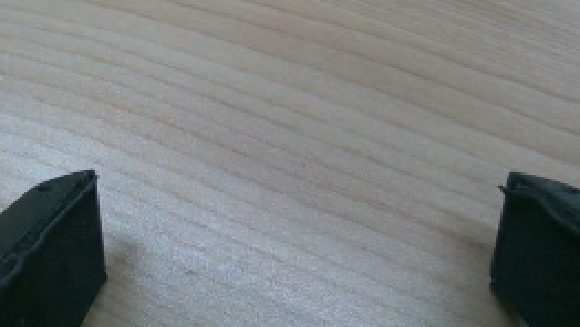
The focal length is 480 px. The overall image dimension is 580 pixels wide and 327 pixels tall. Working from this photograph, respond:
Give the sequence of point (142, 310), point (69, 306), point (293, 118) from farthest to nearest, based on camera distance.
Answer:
point (293, 118) → point (142, 310) → point (69, 306)

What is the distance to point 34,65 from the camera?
123 mm

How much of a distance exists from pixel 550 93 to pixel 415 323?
71 millimetres

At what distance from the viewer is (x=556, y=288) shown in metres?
0.074

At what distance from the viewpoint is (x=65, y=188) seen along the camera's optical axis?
76 mm

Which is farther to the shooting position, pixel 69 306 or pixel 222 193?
pixel 222 193

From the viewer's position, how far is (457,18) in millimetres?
138

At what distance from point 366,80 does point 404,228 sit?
0.041 metres

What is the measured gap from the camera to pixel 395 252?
106mm

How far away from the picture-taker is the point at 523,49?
134 mm

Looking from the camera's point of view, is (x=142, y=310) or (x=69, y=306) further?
(x=142, y=310)

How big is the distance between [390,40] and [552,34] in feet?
0.147

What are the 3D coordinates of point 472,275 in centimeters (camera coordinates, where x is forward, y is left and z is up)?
(10.5, -3.9, -2.4)

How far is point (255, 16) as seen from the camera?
0.443 ft

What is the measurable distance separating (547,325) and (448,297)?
27mm

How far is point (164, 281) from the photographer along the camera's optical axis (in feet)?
0.329

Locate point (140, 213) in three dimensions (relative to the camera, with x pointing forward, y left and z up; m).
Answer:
(0.107, 0.034, -0.011)

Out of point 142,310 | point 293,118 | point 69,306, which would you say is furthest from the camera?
point 293,118

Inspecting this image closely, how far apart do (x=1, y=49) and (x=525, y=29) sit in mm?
144

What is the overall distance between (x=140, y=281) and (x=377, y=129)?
0.066m

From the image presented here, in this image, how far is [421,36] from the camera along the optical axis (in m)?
0.134

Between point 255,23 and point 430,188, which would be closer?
point 430,188

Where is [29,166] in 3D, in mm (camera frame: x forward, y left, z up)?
(110, 62, -1)
